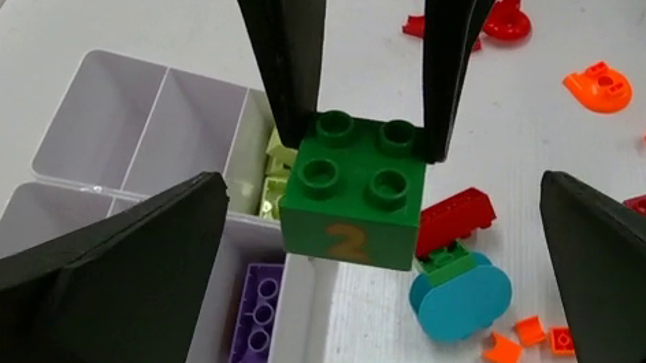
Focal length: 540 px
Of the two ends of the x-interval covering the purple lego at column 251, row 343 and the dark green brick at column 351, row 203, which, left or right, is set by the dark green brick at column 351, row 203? right
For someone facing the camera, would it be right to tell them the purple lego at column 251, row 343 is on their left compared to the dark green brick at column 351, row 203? no
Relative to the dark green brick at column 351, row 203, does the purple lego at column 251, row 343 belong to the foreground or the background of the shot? the background
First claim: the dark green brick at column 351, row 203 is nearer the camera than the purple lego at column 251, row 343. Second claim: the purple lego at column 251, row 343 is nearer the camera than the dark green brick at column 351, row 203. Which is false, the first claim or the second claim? the second claim
